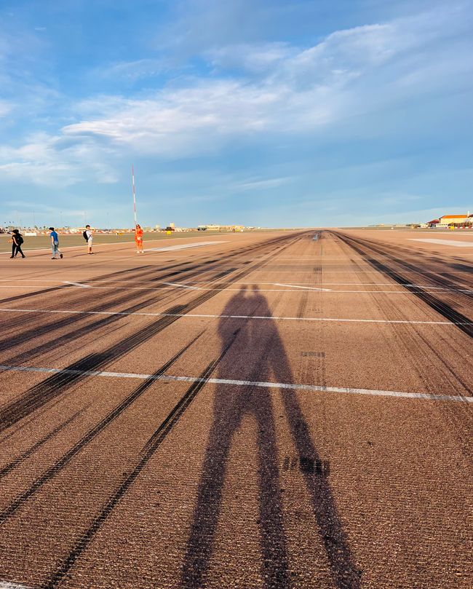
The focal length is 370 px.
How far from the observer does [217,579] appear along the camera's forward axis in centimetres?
183

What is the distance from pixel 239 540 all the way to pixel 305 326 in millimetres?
4401

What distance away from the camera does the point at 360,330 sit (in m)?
5.98

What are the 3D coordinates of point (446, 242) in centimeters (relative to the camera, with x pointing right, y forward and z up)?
(1681, 2994, 414)

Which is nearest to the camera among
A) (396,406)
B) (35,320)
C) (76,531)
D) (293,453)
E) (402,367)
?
(76,531)

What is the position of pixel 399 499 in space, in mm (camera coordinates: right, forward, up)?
(1015, 2324, -1275)

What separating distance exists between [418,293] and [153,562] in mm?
8453

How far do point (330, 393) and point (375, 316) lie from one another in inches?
138

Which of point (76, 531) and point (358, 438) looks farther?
point (358, 438)

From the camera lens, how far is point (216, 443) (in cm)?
295

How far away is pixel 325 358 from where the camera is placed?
4.77 metres

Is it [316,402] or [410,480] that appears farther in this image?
[316,402]

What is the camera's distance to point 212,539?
6.75ft

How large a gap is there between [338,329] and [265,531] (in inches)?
168

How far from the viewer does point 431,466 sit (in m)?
2.63

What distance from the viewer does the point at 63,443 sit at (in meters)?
2.99

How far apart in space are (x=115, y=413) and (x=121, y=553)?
5.15 feet

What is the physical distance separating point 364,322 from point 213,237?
186ft

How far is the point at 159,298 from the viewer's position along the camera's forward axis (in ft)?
28.8

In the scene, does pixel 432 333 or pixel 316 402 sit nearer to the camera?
pixel 316 402

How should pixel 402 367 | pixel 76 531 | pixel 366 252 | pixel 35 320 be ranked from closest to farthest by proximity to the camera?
pixel 76 531, pixel 402 367, pixel 35 320, pixel 366 252

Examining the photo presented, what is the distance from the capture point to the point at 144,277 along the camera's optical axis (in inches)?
496

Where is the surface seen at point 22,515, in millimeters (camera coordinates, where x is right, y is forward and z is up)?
(-1289, 2258, -1336)
